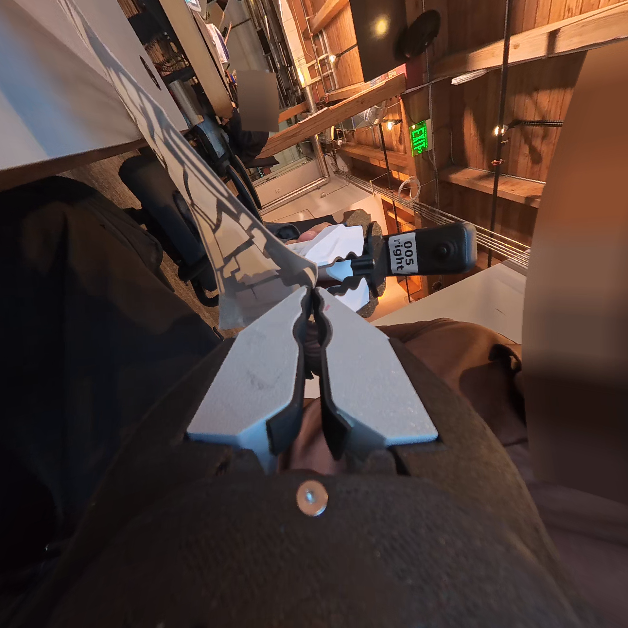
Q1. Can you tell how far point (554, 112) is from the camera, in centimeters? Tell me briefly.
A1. Point (554, 112) sits 242.4 cm from the camera.

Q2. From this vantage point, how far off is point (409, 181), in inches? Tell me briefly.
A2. From where the picture was taken, point (409, 181) is about 159.6 in away.

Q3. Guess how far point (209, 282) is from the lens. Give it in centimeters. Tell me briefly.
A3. Point (209, 282) is at a depth of 99.2 cm.

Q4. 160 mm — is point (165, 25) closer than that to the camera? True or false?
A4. False.

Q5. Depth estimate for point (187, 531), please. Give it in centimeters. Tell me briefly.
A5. The camera sees point (187, 531) at a depth of 4.5 cm.

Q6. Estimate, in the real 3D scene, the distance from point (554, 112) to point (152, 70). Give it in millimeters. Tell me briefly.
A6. Measured point to point, point (554, 112) and point (152, 70) are 3538 mm apart.

